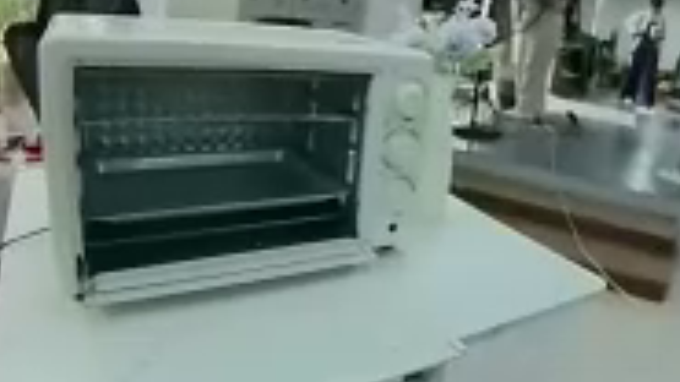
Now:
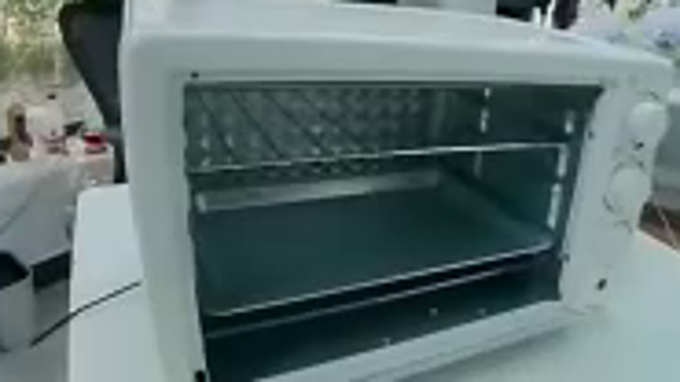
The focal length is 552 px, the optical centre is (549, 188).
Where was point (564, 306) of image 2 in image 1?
[359, 244]
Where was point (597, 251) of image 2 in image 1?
[383, 200]
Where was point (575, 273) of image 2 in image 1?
[366, 218]
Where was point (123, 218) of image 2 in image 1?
[48, 189]
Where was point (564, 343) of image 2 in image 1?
[358, 270]
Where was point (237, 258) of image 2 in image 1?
[116, 196]
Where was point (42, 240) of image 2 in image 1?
out of view
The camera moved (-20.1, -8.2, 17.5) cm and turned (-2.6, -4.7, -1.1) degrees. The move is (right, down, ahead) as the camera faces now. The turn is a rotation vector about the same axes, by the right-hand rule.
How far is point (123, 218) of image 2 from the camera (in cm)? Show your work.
Same point in image 1: (48, 189)
Lens distortion: too large to triangulate
Depth ~ 57.3 cm
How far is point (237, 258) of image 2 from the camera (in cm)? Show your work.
Same point in image 1: (116, 196)
Lens distortion: too large to triangulate
Depth ~ 40.6 cm
